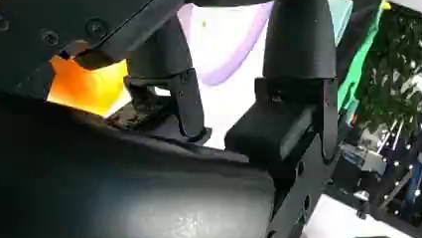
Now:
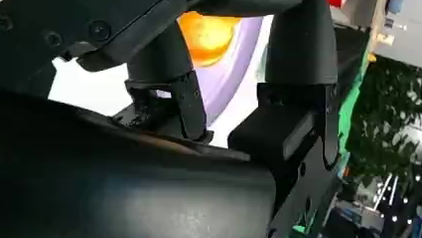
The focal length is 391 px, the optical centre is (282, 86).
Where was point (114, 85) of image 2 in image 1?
hidden
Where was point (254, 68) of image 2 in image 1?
hidden
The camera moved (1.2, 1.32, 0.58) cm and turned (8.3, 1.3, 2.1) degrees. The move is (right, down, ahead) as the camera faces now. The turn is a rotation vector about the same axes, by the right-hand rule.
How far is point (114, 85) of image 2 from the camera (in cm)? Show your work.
Match in image 1: hidden, so can't triangulate
Estimated depth ≈ 27.8 cm
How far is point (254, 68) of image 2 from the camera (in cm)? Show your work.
Match in image 1: hidden, so can't triangulate
Estimated depth ≈ 58.4 cm
